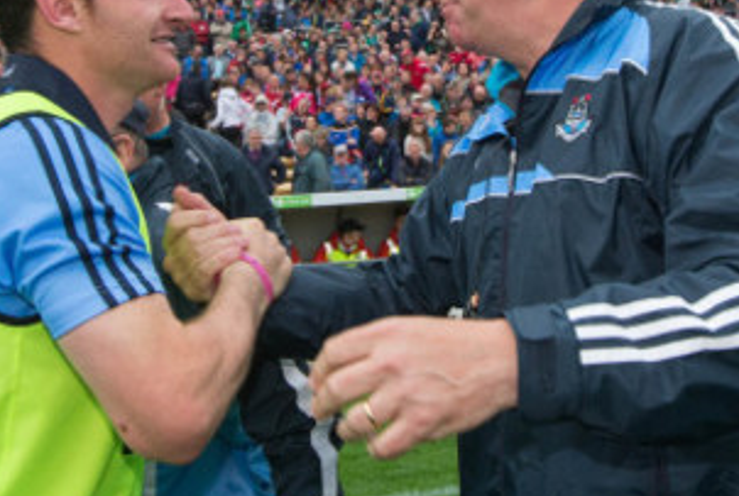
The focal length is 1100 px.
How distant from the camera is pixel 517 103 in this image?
1.79 m

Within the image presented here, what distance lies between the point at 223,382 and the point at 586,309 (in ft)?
1.78

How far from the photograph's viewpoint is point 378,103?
17.2 metres

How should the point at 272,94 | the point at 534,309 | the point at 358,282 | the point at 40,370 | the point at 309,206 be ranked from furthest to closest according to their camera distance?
the point at 272,94 > the point at 309,206 > the point at 358,282 > the point at 40,370 > the point at 534,309

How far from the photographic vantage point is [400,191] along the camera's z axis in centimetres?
1447

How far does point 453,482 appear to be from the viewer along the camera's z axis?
6.26m

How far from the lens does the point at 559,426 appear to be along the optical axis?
150 cm

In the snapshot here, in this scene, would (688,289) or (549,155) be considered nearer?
(688,289)

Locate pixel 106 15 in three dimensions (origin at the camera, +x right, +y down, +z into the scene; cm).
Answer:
(-45, -40, 190)

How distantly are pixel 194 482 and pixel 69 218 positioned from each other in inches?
40.1

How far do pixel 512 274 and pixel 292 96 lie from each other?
17.0 metres

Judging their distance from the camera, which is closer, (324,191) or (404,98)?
(324,191)

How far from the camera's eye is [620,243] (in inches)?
59.9

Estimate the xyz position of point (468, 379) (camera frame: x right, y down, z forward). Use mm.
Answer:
(110, 146, 1216)

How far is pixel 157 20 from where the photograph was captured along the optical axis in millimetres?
1958

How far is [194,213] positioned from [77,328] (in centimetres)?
60

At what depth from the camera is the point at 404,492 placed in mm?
6152

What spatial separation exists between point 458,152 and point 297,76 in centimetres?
1739

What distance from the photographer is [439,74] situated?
61.7 feet

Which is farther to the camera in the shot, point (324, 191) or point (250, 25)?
point (250, 25)

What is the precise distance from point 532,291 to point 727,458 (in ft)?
1.13

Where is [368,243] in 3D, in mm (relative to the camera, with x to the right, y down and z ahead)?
(-14, -66, 14508)

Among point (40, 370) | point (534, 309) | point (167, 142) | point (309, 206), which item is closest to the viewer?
point (534, 309)
